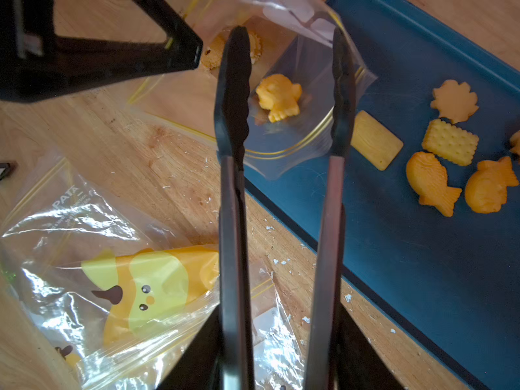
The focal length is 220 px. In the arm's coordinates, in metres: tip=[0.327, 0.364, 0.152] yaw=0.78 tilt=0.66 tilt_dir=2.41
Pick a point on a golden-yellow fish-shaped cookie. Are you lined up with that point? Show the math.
Golden-yellow fish-shaped cookie: pixel (426, 172)
Going straight down, the gripper lands at: (286, 269)
Gap right in the picture ≈ 0.135 m
Gap up in the picture ≈ 0.088 m
Picture right, in the arm's axes = (cos(yaw), sin(yaw)) = (cos(0.78), sin(0.78)) = (0.711, 0.703)
Picture up, in the arm's axes = (-sin(yaw), cos(yaw)) = (-0.703, 0.711)
Move = gap right * picture right + gap up * picture up = 0.135 * (0.711, 0.703) + 0.088 * (-0.703, 0.711) = (0.034, 0.157) m
Target = tip + move = (0.327, 0.364) + (0.034, 0.157) = (0.361, 0.521) m
Distance to move = sqrt(0.034^2 + 0.157^2) = 0.161 m
Lined up (within 0.02 m)? 0.161 >= 0.02, so no
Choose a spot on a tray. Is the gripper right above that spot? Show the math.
Tray: pixel (458, 277)
Going straight down, the gripper lands at: (286, 269)
Gap right in the picture ≈ 0.168 m
Gap up in the picture ≈ -0.004 m
Picture right, in the arm's axes = (cos(yaw), sin(yaw)) = (cos(0.78), sin(0.78)) = (0.711, 0.703)
Picture up, in the arm's axes = (-sin(yaw), cos(yaw)) = (-0.703, 0.711)
Move = gap right * picture right + gap up * picture up = 0.168 * (0.711, 0.703) + (-0.004) * (-0.703, 0.711) = (0.122, 0.115) m
Target = tip + move = (0.327, 0.364) + (0.122, 0.115) = (0.449, 0.479) m
Distance to move = sqrt(0.122^2 + 0.115^2) = 0.168 m
Lined up (within 0.02 m)? 0.168 >= 0.02, so no
